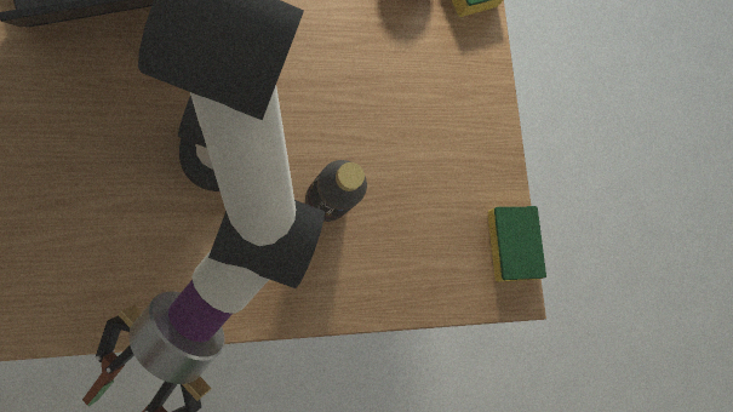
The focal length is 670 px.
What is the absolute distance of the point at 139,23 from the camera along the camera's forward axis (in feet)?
2.73

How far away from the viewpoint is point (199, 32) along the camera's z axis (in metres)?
0.35

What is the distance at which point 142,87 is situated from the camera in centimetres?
81.5

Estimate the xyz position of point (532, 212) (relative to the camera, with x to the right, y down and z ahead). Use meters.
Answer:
(0.222, 0.009, 0.896)

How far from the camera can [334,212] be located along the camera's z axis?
790mm

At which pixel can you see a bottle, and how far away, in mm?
[337, 189], 745 mm

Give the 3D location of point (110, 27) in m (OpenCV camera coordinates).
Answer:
(-0.319, -0.223, 0.820)

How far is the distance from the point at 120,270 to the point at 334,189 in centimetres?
26.7

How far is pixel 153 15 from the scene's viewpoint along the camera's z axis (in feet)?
1.14

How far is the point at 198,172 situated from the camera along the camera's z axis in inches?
30.59

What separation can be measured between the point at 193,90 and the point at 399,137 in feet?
1.76

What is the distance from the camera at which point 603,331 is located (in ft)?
6.19

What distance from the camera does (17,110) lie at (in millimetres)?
769
